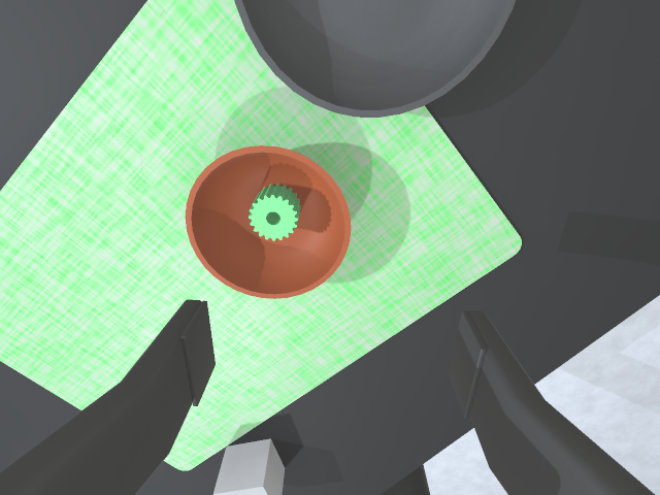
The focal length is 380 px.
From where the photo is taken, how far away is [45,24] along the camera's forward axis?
0.573 ft

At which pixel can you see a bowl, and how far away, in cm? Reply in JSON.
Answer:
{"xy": [253, 254], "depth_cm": 21.7}

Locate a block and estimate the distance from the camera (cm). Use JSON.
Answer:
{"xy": [251, 470], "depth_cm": 27.6}

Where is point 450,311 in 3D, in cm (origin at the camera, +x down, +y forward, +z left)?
(4.2, 24.4, -7.8)

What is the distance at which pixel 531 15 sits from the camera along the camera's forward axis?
0.566ft

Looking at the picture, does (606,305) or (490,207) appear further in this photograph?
(606,305)

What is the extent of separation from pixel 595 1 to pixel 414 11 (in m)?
0.083

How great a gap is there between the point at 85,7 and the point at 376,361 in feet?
0.835

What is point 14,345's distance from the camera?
0.255 meters

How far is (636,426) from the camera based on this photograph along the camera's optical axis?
4.734ft

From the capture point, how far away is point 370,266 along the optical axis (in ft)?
0.746

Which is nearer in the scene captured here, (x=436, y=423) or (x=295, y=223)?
(x=295, y=223)

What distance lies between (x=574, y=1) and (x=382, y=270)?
159 mm

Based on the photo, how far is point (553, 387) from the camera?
1356 millimetres

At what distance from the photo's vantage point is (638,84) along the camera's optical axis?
0.185 meters

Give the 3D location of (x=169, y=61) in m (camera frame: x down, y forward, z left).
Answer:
(-0.089, 0.179, 0.077)

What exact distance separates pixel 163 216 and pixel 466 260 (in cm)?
17.9

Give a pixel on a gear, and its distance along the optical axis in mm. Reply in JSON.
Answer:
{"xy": [278, 204], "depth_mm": 185}

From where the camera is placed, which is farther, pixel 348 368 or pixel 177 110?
pixel 348 368

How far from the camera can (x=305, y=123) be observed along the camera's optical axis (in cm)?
19.2
